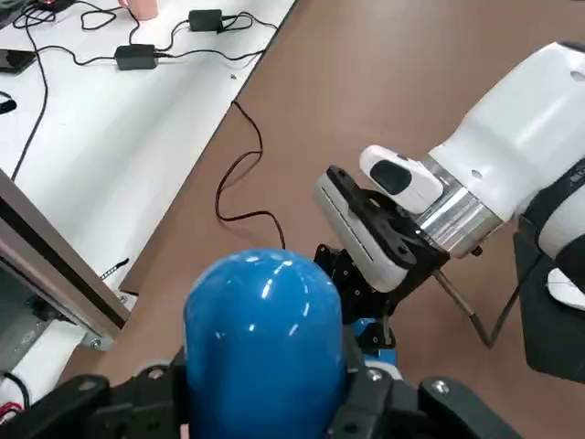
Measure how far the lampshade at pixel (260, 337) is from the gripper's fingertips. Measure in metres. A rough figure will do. The lampshade at pixel (260, 337) is located 0.06 m from the end effector's fingertips.
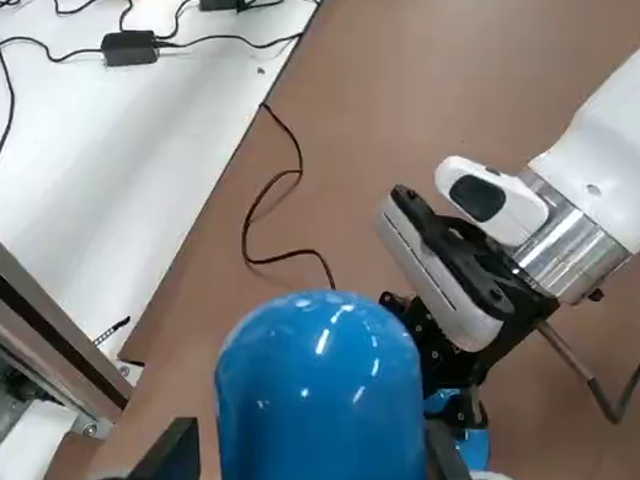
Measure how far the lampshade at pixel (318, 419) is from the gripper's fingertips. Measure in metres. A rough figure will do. The lampshade at pixel (318, 419) is located 0.05 m from the end effector's fingertips.
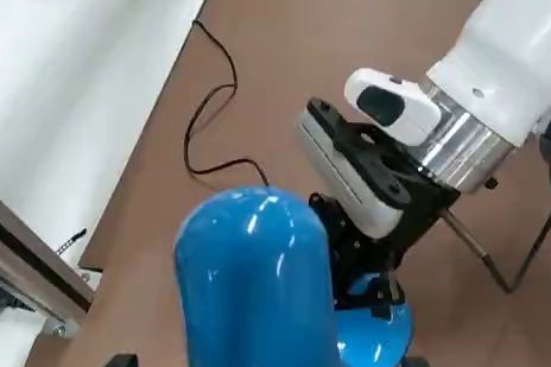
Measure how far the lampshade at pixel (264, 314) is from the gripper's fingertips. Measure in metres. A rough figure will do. The lampshade at pixel (264, 314) is located 0.03 m from the end effector's fingertips.
